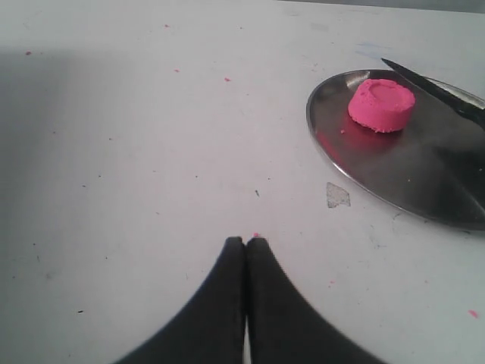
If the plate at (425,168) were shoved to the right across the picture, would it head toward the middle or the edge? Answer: the edge
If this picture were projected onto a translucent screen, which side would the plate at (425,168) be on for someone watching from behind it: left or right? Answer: left
